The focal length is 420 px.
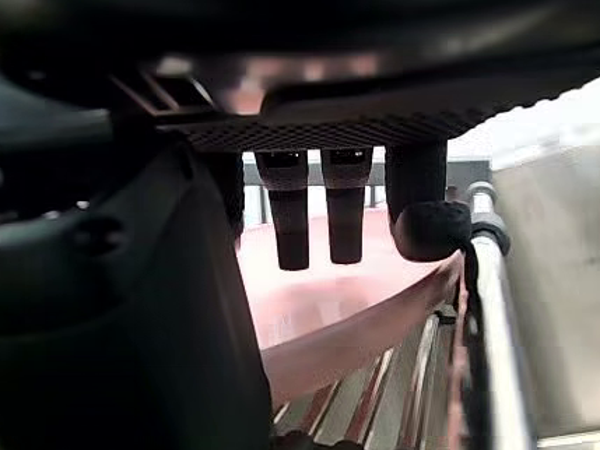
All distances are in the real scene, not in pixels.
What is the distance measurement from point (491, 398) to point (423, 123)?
47mm

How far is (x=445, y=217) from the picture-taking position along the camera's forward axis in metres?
0.12

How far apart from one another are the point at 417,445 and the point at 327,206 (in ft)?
0.28

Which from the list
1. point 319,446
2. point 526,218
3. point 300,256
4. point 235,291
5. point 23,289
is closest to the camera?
point 23,289

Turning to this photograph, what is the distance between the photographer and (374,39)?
0.160 feet

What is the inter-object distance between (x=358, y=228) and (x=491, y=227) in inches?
1.86

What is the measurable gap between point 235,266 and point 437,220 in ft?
0.22

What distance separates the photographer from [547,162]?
0.806 feet

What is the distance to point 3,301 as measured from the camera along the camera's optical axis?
0.151 ft

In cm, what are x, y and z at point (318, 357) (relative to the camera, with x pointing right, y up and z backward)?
(0.5, -3.7, -11.7)

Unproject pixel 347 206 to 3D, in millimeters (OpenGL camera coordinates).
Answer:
(16, 6, -144)

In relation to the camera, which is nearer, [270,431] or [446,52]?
[446,52]

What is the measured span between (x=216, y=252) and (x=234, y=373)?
0.02 metres

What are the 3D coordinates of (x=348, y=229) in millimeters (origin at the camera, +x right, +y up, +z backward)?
(18, -2, -154)

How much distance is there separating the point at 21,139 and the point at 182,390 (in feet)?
0.12

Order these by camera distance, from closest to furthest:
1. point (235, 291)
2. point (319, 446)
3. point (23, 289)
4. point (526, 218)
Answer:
1. point (23, 289)
2. point (235, 291)
3. point (319, 446)
4. point (526, 218)

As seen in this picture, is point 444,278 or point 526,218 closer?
point 444,278

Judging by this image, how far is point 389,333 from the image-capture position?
128 millimetres

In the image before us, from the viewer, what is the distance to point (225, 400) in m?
0.07

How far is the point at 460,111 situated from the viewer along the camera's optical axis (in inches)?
2.57

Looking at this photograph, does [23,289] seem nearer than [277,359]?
Yes

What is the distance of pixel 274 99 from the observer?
59 mm

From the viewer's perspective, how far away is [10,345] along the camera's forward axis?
4.8cm
